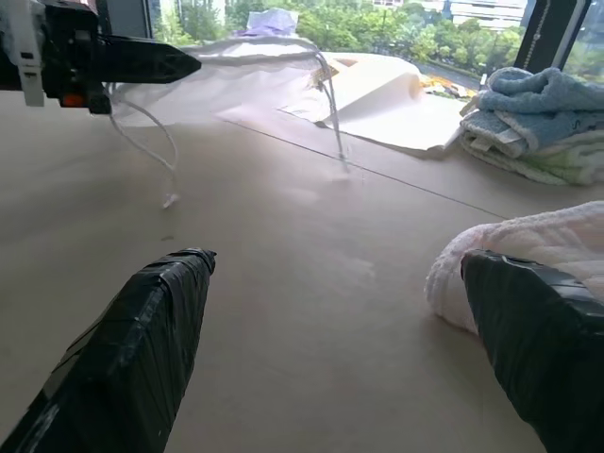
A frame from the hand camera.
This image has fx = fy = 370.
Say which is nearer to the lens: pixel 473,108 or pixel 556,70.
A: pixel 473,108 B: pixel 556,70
B
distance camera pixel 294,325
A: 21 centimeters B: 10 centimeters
A
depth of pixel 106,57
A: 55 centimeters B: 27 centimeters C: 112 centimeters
B
